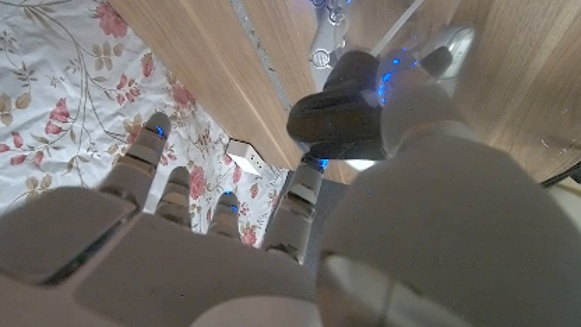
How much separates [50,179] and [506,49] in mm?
631

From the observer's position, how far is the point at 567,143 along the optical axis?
47.5 centimetres

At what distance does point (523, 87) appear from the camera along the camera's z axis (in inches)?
16.02

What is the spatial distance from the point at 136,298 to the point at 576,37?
428 millimetres

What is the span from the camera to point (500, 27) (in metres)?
0.343

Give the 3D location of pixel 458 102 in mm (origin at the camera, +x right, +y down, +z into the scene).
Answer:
(232, -79, 469)

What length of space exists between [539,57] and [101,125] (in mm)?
614

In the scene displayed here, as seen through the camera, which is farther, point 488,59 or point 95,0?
point 95,0

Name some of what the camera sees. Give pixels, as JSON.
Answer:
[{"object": "black nozzle", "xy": [335, 120]}]

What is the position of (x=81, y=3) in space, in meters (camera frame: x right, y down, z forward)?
(-0.337, -0.238, 0.466)

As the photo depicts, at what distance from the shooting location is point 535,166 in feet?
1.803

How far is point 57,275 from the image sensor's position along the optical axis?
5.1 cm

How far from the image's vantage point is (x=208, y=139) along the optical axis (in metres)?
0.793

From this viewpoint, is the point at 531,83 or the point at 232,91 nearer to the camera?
the point at 531,83

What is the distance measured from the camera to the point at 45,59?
42.4 centimetres

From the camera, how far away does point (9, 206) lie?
413mm

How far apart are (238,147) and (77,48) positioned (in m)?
0.489

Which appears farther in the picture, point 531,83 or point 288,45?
point 288,45
